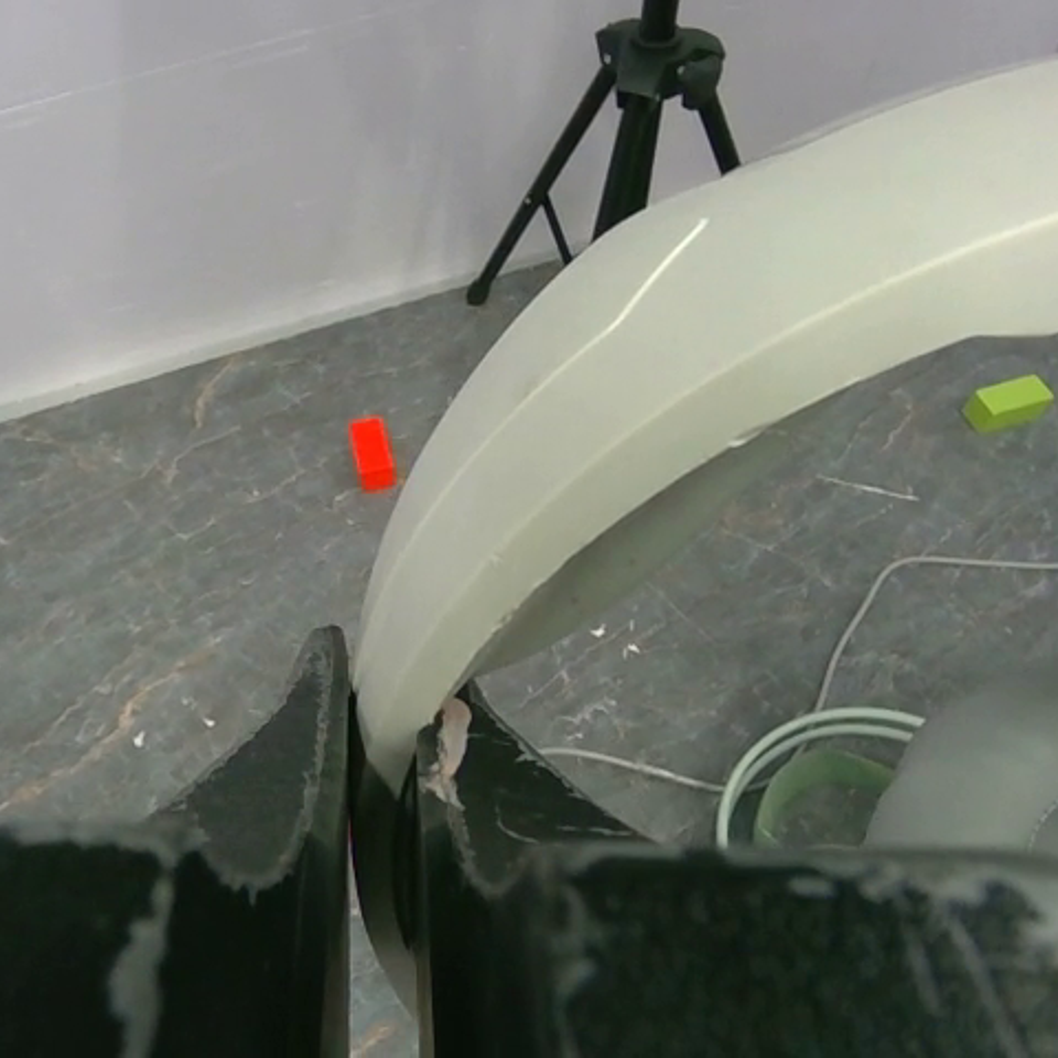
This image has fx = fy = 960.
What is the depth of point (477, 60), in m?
0.706
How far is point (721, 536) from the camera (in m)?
0.676
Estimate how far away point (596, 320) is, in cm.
9.1
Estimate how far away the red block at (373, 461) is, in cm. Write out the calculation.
Actual span ~ 5.6 cm
Opposite edges: (364, 420), (381, 491)
Span in the image = sqrt((381 - 364)**2 + (491 - 420)**2) = 73 px
Distance = focal length * actual span / span in the image = 960 * 5.6 / 73 = 73.6 cm
